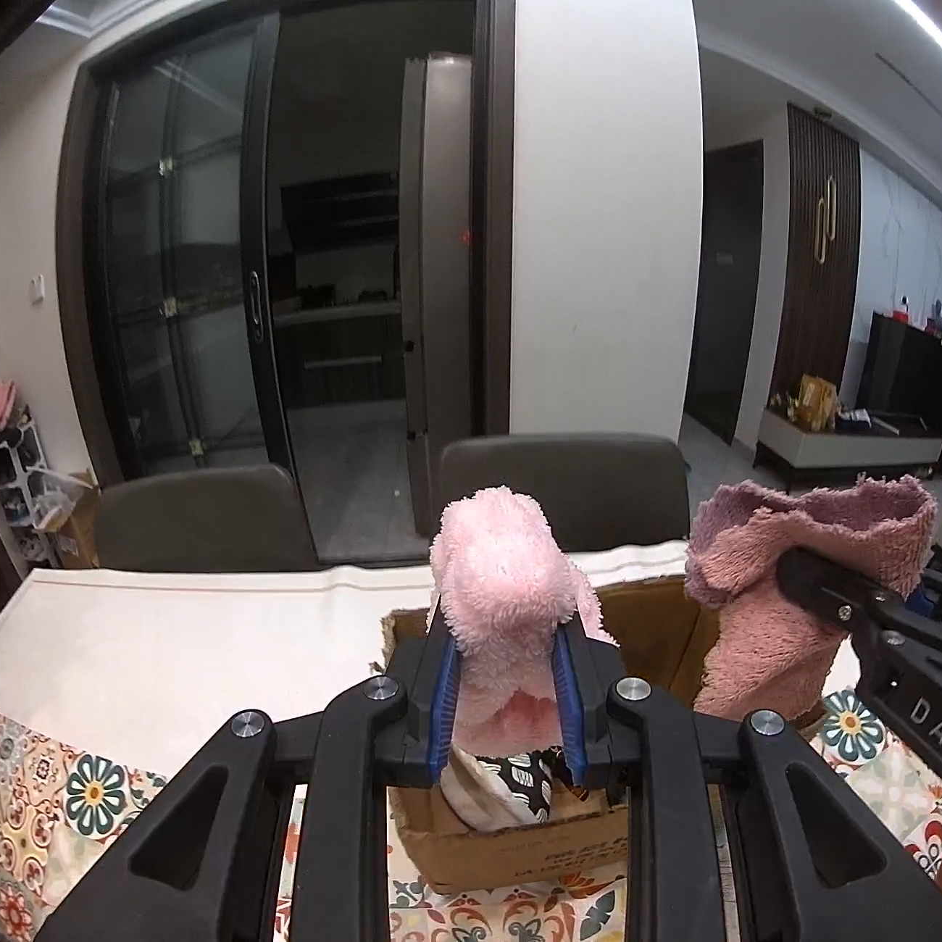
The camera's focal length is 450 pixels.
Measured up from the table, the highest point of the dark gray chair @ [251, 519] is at 11cm.
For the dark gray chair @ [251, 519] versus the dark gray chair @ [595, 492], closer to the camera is the dark gray chair @ [251, 519].
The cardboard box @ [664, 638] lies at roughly 32cm from the camera.
